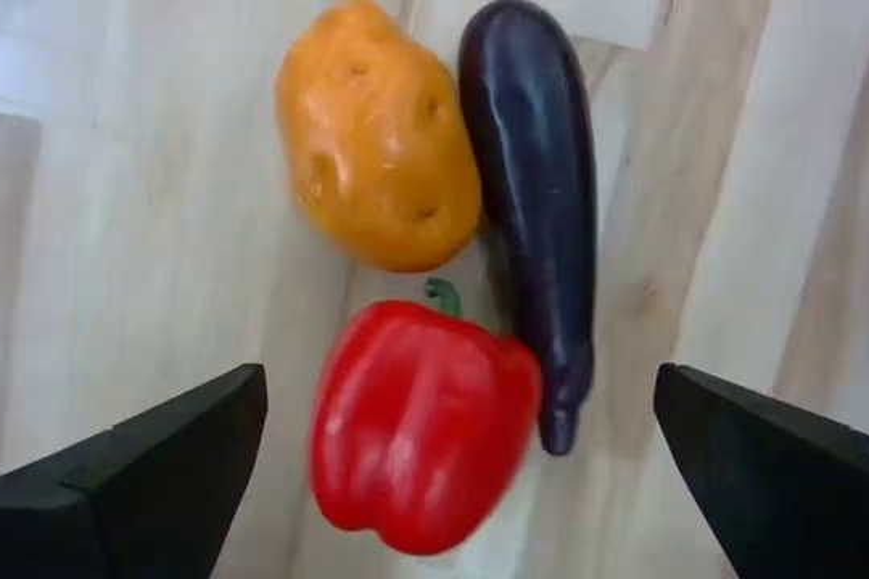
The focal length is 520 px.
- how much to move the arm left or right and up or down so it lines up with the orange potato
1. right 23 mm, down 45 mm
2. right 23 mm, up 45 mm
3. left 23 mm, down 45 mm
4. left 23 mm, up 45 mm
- 4
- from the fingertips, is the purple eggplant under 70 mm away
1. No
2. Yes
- 1
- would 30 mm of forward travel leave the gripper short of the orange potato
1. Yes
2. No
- 1
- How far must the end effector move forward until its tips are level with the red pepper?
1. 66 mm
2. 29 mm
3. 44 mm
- 2
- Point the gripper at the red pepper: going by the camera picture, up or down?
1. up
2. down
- 2
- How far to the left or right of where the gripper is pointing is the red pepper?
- left 9 mm
